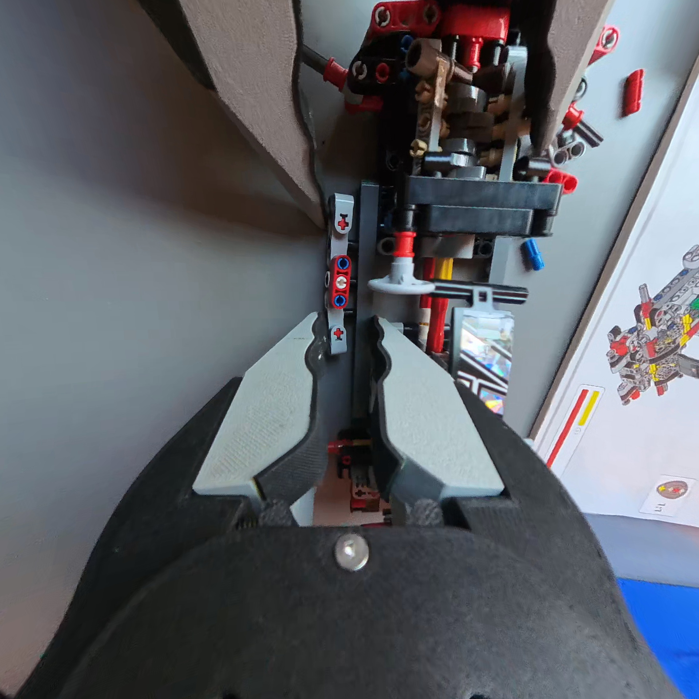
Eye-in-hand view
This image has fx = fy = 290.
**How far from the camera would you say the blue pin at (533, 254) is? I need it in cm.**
14.7 centimetres

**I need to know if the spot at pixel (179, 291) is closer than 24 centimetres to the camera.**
Yes

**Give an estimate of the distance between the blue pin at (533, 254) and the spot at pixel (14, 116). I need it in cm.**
23.3 centimetres

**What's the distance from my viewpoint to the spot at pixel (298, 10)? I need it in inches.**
2.6 inches

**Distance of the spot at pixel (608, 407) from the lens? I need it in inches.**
7.0 inches

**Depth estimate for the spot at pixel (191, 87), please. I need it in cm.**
11.9 centimetres

